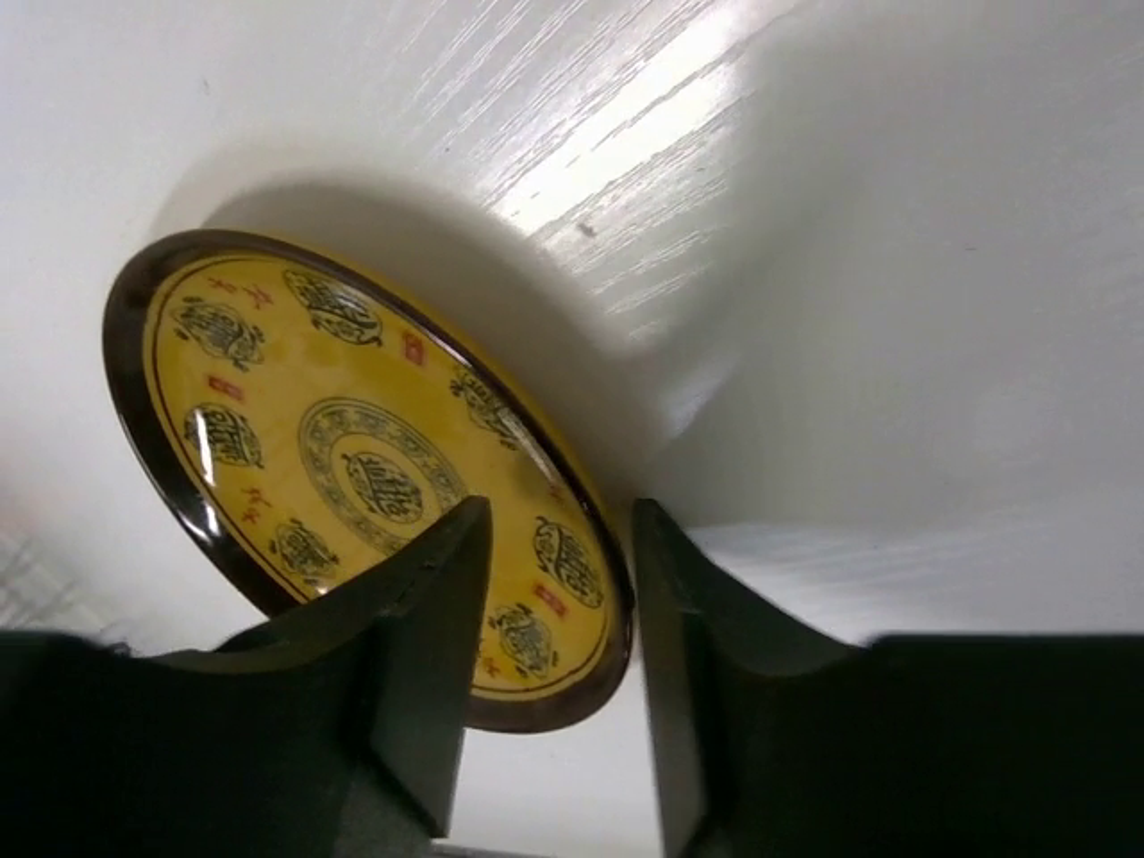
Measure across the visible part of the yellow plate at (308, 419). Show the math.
Physical span ≈ 14.3 cm
Opposite edges: (116, 282), (619, 677)
Span in pixels = √((619 - 116)² + (677 - 282)²) = 640 px
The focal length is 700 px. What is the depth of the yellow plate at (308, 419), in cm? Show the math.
Distance from the camera = focal length × physical span / span in pixels = 700 × 14.3 / 640 = 15.6 cm
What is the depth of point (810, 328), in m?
0.110
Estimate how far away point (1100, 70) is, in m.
0.078
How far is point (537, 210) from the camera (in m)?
0.118
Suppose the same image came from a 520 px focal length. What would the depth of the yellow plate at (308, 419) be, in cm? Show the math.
Distance from the camera = focal length × physical span / span in pixels = 520 × 14.3 / 640 = 11.6 cm
